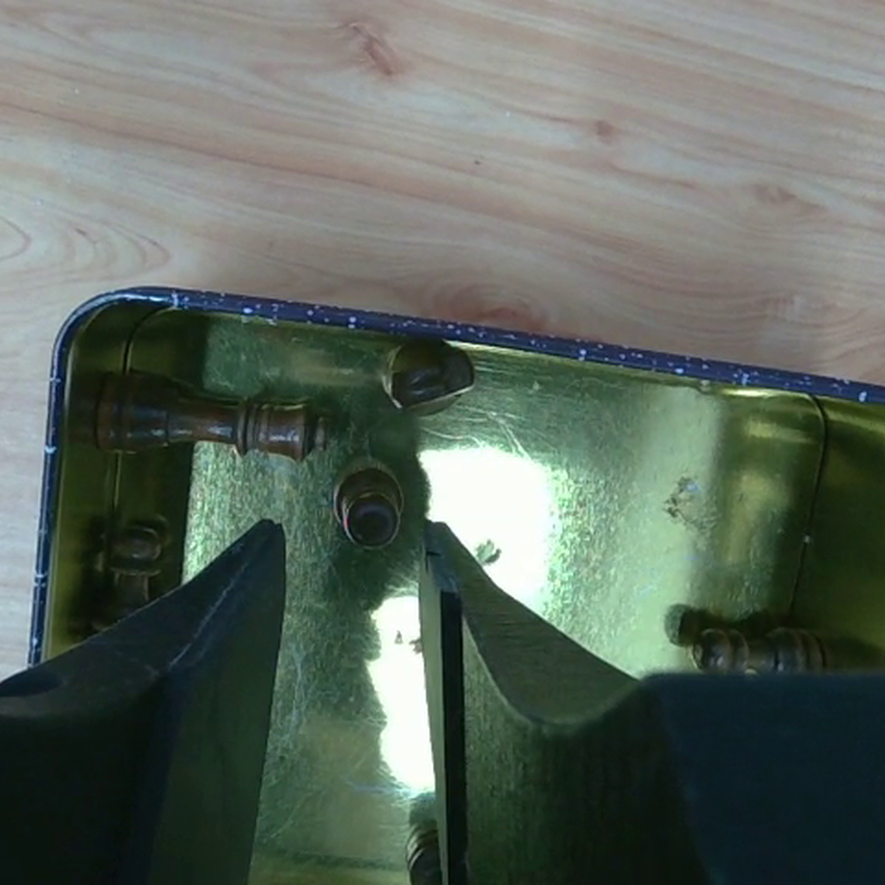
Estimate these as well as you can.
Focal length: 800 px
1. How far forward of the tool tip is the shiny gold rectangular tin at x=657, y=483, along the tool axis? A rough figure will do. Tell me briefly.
The shiny gold rectangular tin at x=657, y=483 is 0.04 m ahead.
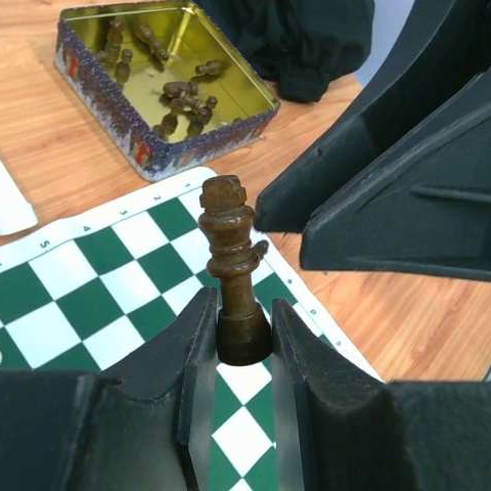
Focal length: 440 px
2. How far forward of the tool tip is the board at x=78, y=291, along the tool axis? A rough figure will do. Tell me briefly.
The board at x=78, y=291 is 0.11 m ahead.
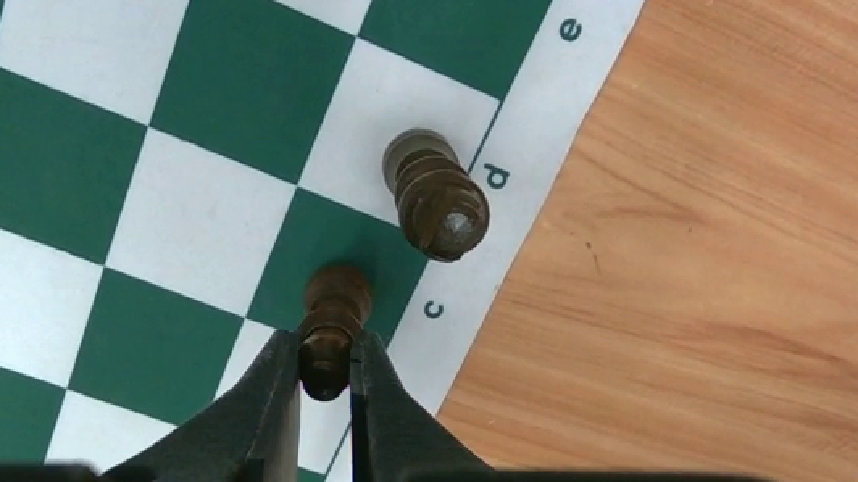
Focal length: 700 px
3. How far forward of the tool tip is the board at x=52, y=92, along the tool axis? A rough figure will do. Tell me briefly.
The board at x=52, y=92 is 0.05 m ahead.
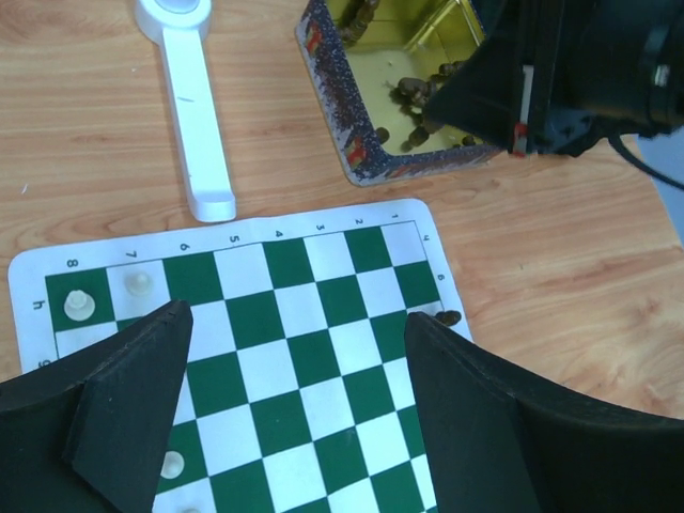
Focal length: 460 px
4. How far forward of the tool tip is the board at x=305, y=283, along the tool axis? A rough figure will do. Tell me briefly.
The board at x=305, y=283 is 0.13 m ahead.
